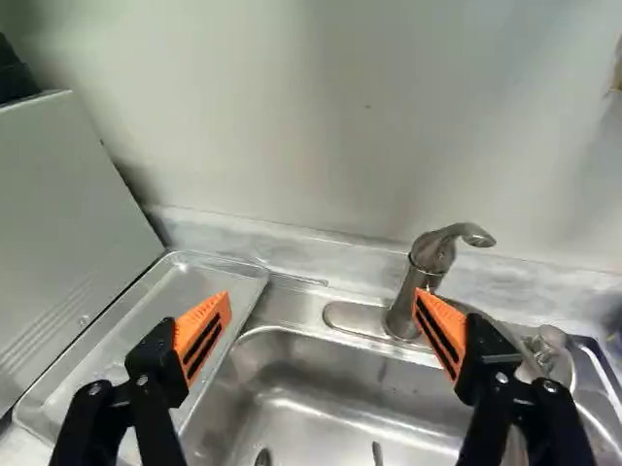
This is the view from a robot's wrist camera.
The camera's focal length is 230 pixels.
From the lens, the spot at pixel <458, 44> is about 228 mm away.
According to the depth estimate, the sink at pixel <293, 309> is 415 mm from the camera.
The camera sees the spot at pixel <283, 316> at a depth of 404 mm.
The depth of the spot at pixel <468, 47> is 228 mm.
